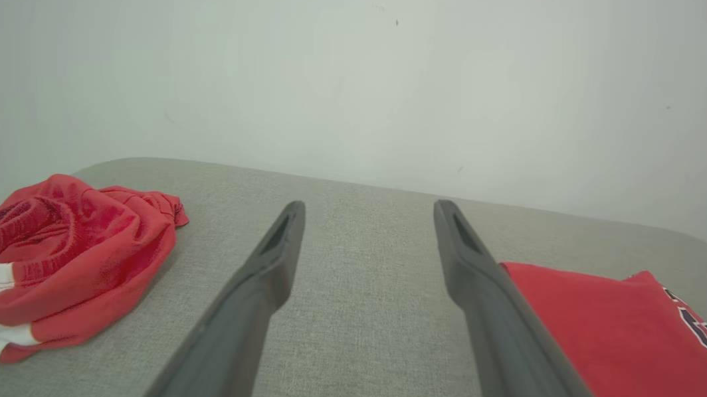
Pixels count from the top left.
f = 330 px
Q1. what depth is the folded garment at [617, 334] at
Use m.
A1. I'd say 0.227 m.

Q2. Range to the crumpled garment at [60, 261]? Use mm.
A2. Somewhere near 228 mm.

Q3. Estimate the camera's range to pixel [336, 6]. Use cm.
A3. The depth is 53.7 cm.

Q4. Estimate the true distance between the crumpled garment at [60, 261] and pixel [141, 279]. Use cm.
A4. They're about 5.3 cm apart.

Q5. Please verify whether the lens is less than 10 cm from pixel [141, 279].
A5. No

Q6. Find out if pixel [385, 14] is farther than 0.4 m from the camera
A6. Yes

